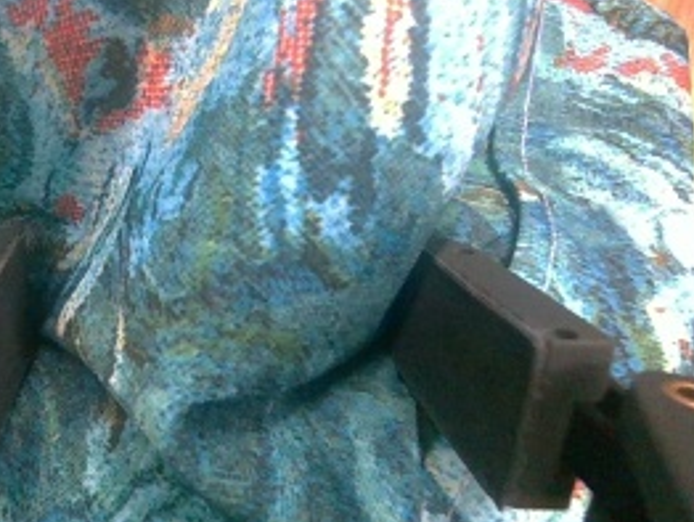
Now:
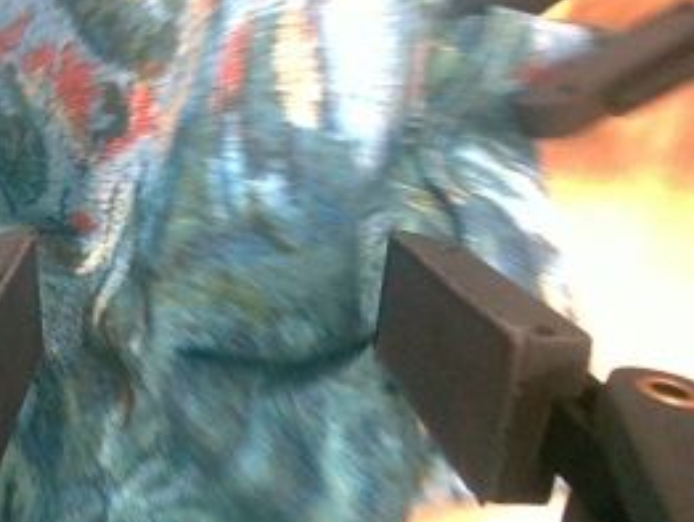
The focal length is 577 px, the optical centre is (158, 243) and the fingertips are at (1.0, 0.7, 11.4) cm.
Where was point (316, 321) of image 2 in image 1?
[341, 347]
